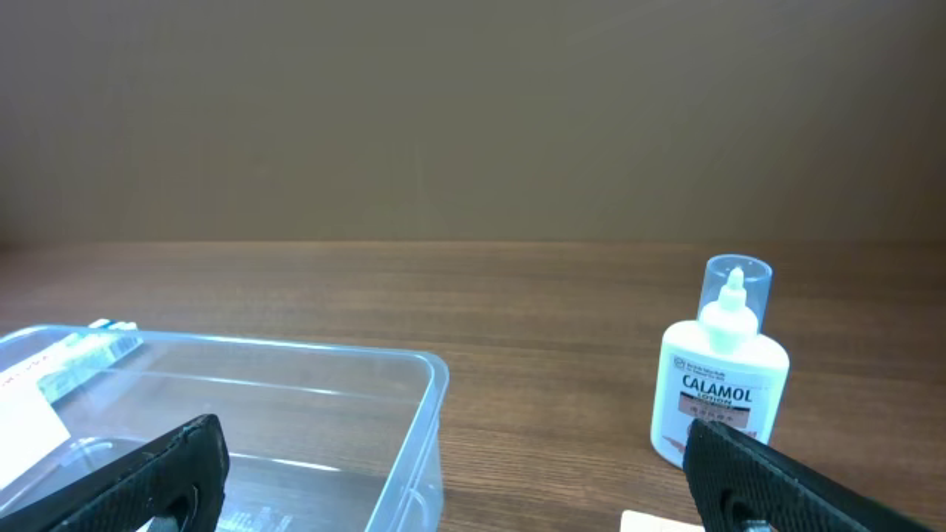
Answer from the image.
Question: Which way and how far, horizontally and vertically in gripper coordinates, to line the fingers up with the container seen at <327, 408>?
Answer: You'd move 3.5 inches to the left and 5.4 inches down.

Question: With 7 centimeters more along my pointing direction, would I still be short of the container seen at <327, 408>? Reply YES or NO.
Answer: YES

